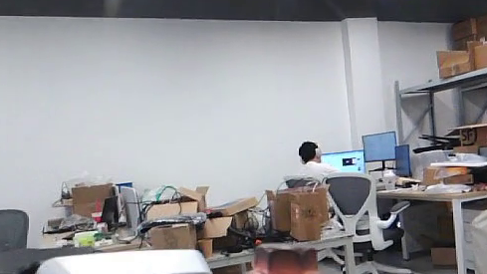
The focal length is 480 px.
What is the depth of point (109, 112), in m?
3.995
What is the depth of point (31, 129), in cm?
374.8
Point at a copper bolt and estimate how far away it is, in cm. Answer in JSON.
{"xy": [285, 269], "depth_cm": 10.7}
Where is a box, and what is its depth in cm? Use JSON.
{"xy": [89, 198], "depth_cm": 360.4}
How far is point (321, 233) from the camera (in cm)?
260.8
